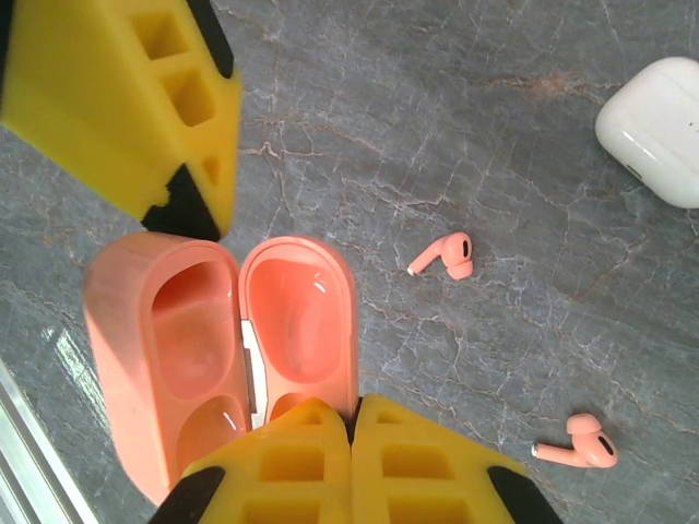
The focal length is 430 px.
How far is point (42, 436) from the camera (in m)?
0.28
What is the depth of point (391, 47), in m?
0.23
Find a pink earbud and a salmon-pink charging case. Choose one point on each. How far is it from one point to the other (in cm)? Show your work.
Pink earbud: pixel (593, 450), depth ~ 17.4 cm
Salmon-pink charging case: pixel (190, 333), depth ~ 8.0 cm
Difference in the image plane ~ 14.4 cm
Depth difference = 17.4 - 8.0 = 9.4 cm
Total distance = sqrt(difference in the image plane**2 + depth difference**2) = sqrt(14.4**2 + 9.4**2) = 17.2 cm
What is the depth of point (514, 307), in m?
0.20
